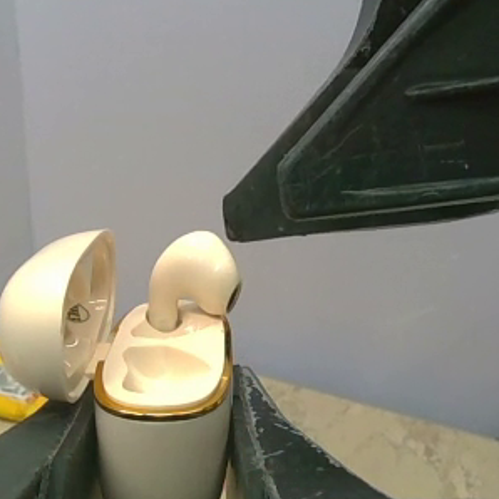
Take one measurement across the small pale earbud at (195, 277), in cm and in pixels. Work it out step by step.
Real span ≈ 1.8 cm
Edges: (149, 291), (236, 265)
Span in the image = √((236 − 149)² + (291 − 265)²) = 91 px
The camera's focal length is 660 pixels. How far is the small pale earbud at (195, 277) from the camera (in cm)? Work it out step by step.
Depth = focal length × real span ÷ span in the image = 660 × 1.8 ÷ 91 = 13.1 cm
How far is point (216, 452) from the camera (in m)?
0.10
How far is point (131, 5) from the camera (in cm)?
76.2
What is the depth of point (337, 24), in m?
0.66
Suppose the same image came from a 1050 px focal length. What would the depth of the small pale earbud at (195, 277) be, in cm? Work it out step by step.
Depth = focal length × real span ÷ span in the image = 1050 × 1.8 ÷ 91 = 20.8 cm
